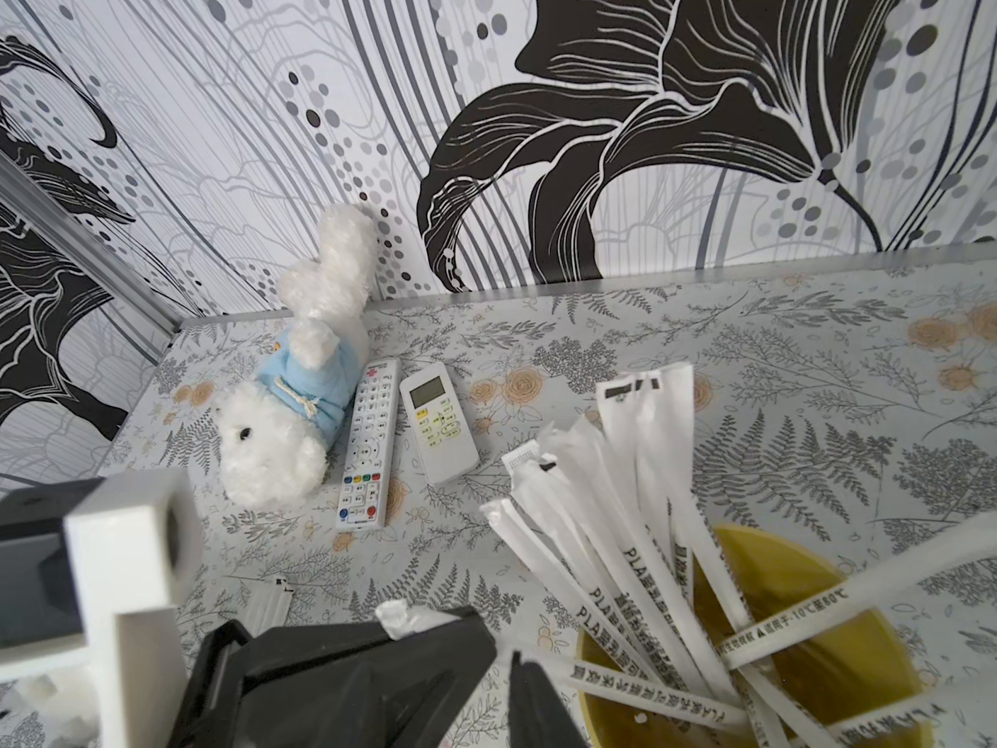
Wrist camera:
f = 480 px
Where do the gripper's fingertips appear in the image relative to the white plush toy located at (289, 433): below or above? below
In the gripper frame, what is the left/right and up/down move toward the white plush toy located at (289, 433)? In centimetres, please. 15.1 centimetres left, 12.4 centimetres down
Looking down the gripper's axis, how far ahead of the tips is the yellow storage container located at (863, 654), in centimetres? 6.7 centimetres
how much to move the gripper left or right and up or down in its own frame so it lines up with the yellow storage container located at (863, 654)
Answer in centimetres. 16.2 centimetres right, 7.3 centimetres down
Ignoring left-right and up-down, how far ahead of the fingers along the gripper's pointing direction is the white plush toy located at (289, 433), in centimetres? 33.0 centimetres
